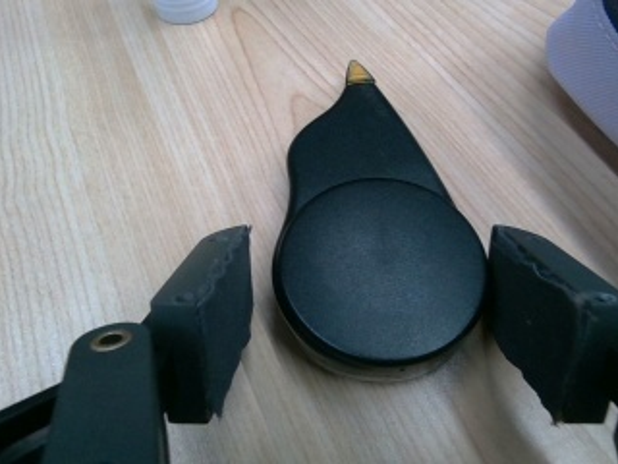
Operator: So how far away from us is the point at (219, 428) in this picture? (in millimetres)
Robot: 96 millimetres
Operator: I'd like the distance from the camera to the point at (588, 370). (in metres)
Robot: 0.063 metres
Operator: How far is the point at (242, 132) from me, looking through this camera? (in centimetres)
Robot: 14.1 centimetres
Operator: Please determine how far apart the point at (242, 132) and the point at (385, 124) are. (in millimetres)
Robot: 51 millimetres
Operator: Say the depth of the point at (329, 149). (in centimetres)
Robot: 10.9 centimetres
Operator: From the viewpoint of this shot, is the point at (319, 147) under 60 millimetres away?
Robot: No
